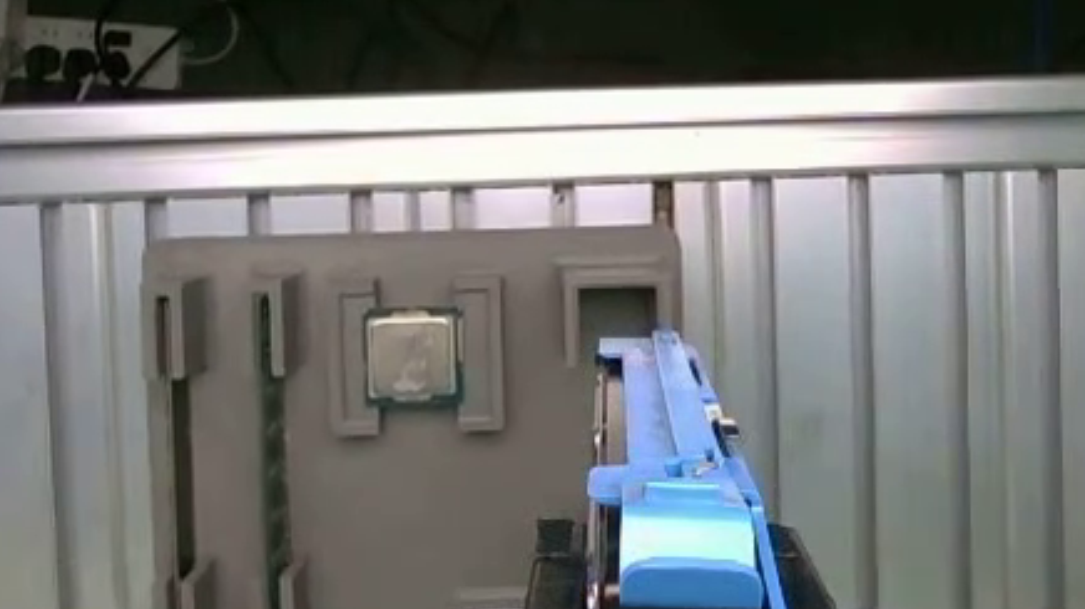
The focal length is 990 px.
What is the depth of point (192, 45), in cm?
119.1
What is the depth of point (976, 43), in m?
1.262
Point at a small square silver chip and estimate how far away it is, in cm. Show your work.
Location: (411, 344)
Edge pixels: (413, 309), (413, 403)
Size in the image = 403 − 309 = 94 px
Real size ≈ 3.6 cm
Distance = focal length × real size ÷ size in the image = 990 × 3.6 ÷ 94 = 37.9 cm
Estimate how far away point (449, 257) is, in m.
0.380
